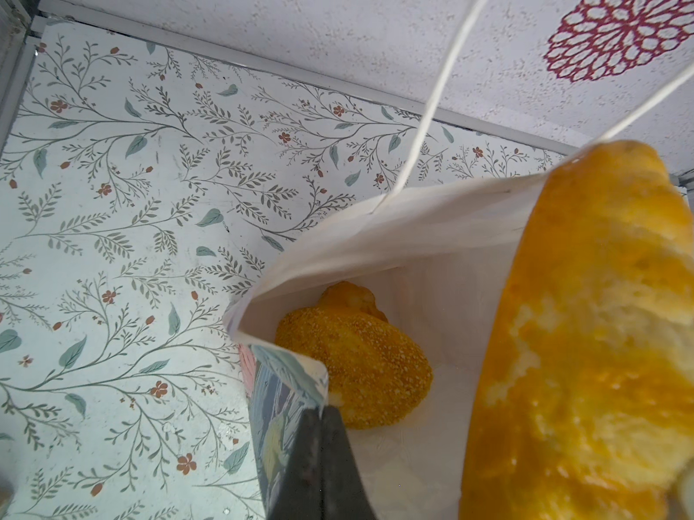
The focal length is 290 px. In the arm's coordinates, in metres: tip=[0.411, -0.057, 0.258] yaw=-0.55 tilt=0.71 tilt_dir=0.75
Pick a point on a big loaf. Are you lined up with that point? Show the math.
Big loaf: at (581, 337)
Where the gripper would land, going straight down: (267, 353)
Error right in the picture: about 0.077 m
Error up in the picture: about 0.025 m
Picture right, in the arm's axes = (cos(yaw), sin(yaw)) = (cos(-0.55), sin(-0.55)) = (0.853, -0.523)
Picture up, in the arm's axes = (-sin(yaw), cos(yaw)) = (0.523, 0.853)
Move = error right * picture right + error up * picture up = 0.077 * (0.853, -0.523) + 0.025 * (0.523, 0.853) = (0.079, -0.019) m
Target = tip + move = (0.411, -0.057) + (0.079, -0.019) = (0.490, -0.076) m
Length of the move = sqrt(0.079^2 + (-0.019)^2) = 0.081 m
Lined up (within 0.02 m)? 0.081 >= 0.02, so no
